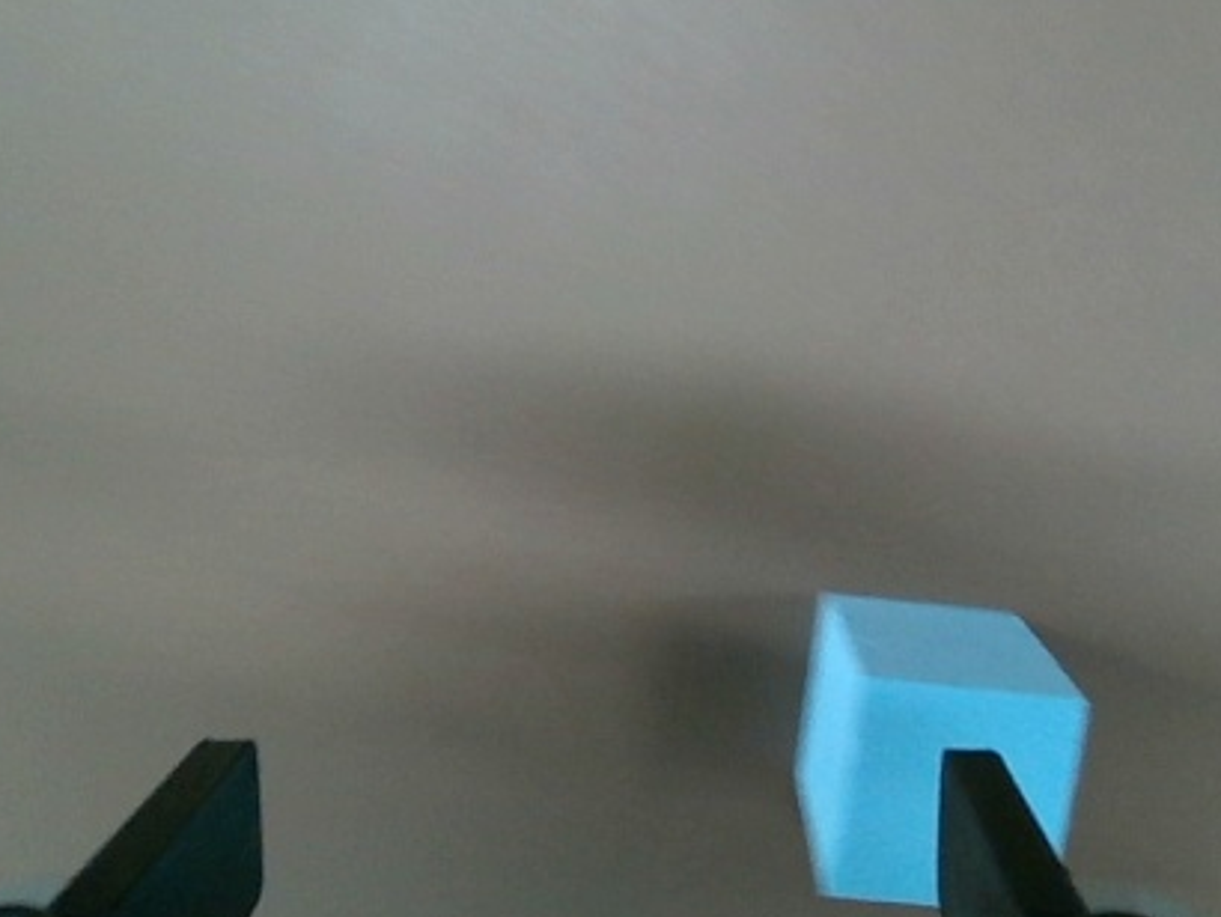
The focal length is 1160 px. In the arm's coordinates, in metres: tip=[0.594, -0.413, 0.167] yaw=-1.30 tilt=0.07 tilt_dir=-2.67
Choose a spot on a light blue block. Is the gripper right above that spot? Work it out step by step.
Light blue block: pixel (915, 683)
Going straight down, the gripper lands at: (632, 450)
Offset right in the image ≈ 0.067 m
Offset up in the image ≈ -0.037 m
Image right, in the arm's axes = (cos(yaw), sin(yaw)) = (cos(-1.30), sin(-1.30)) = (0.267, -0.964)
Image up, in the arm's axes = (-sin(yaw), cos(yaw)) = (0.964, 0.267)
Move = offset right × image right + offset up × image up = 0.067 × (0.267, -0.964) + (-0.037) × (0.964, 0.267) = (-0.018, -0.074) m
Target = tip + move = (0.594, -0.413) + (-0.018, -0.074) = (0.576, -0.487) m
Length of the move = √((-0.018)² + (-0.074)²) = 0.076 m
Lined up (within 0.02 m)? 0.076 ≥ 0.02, so no
